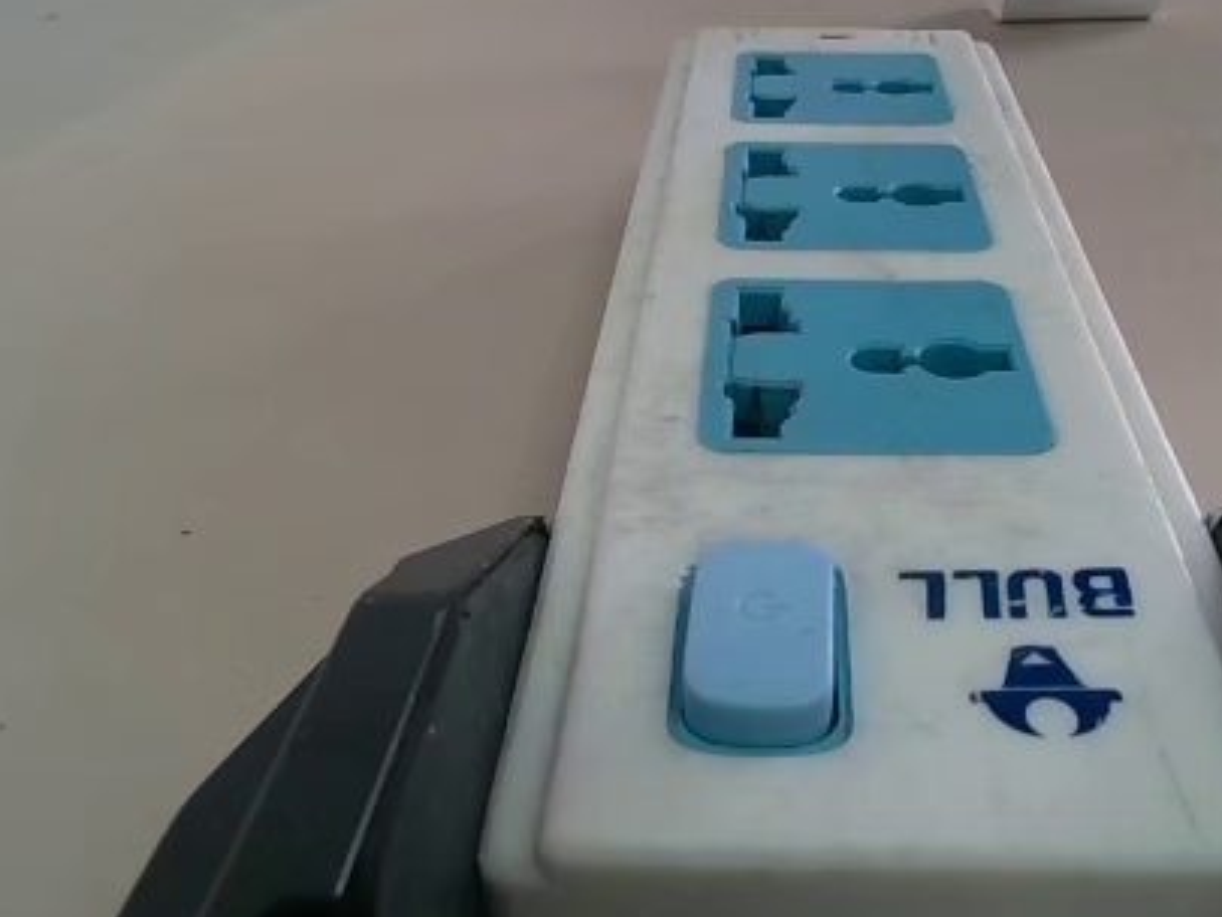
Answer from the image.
Tell me how far into the scene the blue switch located at (x=764, y=610) sits, measured from the camera. Answer in cm. 8.5cm.
Estimate, in the real 3D scene, the distance from the power strip located at (x=903, y=776) to the blue switch located at (x=764, y=610). Answer in cm. 1.5cm.
Is the blue switch located at (x=764, y=610) more than 2.2cm wide, edge to edge? Yes or no? No.
